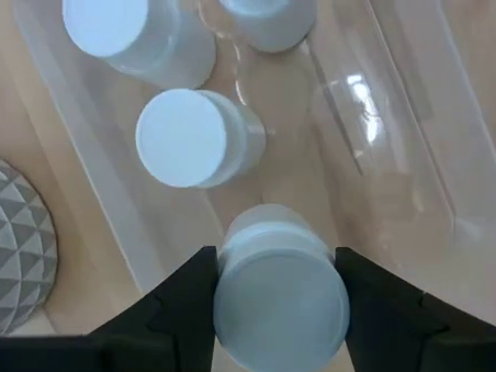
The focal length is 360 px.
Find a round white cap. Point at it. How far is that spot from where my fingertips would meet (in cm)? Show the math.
Where the fingertips would meet: at (276, 263), depth: about 11.0 cm
Round white cap: at (180, 131), depth: about 12.5 cm
Ahead = object depth - fingertip depth = 12.5 - 11.0 = 1.5 cm
Right of the fingertips: about -3.2 cm
Down from the fingertips: about -4.4 cm
Distance = sqrt(ahead^2 + right^2 + down^2) = sqrt(1.5^2 + (-3.2)^2 + (-4.4)^2) = 5.6 cm
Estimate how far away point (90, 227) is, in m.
0.226
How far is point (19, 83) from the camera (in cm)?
22.1
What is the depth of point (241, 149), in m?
0.143
